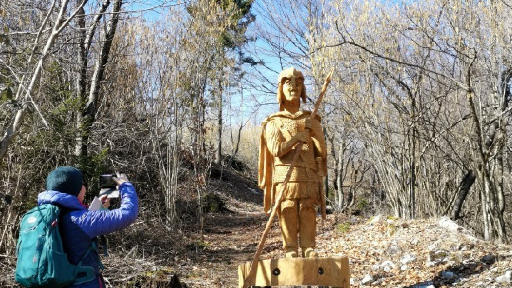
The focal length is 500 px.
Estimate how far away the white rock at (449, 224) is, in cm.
825.0
